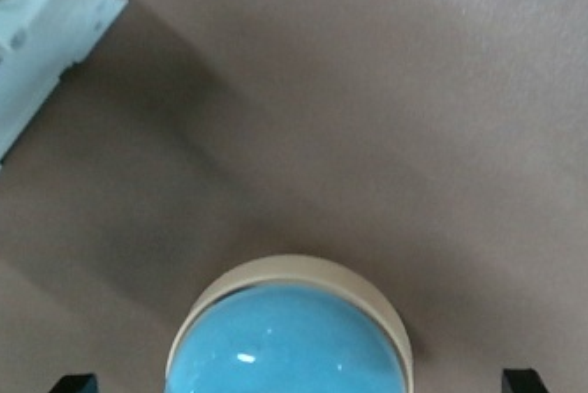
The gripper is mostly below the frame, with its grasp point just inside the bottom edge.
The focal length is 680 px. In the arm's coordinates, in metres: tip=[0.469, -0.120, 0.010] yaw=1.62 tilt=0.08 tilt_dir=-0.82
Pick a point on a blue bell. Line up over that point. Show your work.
Blue bell: at (286, 388)
Where the gripper would land: (300, 383)
Offset right in the picture ≈ -0.001 m
Offset up in the picture ≈ 0.008 m
Picture right, in the arm's axes = (cos(yaw), sin(yaw)) = (cos(1.62), sin(1.62)) = (-0.049, 0.999)
Picture up, in the arm's axes = (-sin(yaw), cos(yaw)) = (-0.999, -0.049)
Move = offset right · picture right + offset up · picture up = -0.001 · (-0.049, 0.999) + 0.008 · (-0.999, -0.049) = (-0.008, -0.001) m
New position = tip + move = (0.469, -0.120) + (-0.008, -0.001) = (0.461, -0.121) m
Length of the move = √((-0.008)² + (-0.001)²) = 0.008 m
Lined up to begin with (within 0.02 m)? 0.008 < 0.02, so yes
